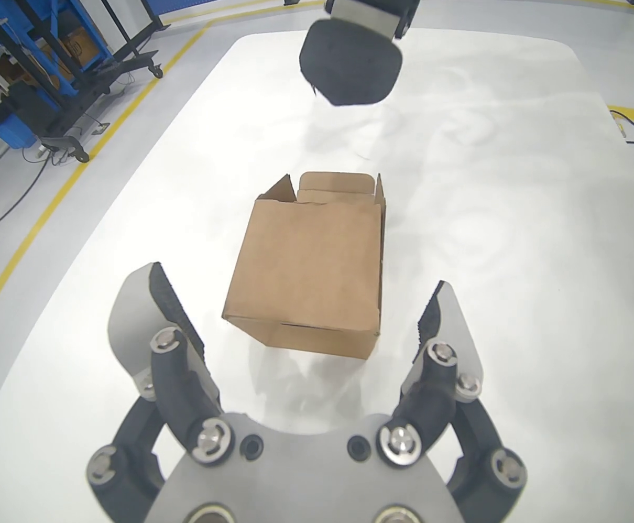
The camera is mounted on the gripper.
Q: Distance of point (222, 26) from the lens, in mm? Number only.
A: 2267
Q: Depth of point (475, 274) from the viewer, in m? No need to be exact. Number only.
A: 0.21
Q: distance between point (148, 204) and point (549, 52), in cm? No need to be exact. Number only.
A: 63
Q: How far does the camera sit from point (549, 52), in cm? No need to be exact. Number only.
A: 37
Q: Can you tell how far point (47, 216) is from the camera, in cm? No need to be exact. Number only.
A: 133
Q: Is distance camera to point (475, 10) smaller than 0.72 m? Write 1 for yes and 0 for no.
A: 0
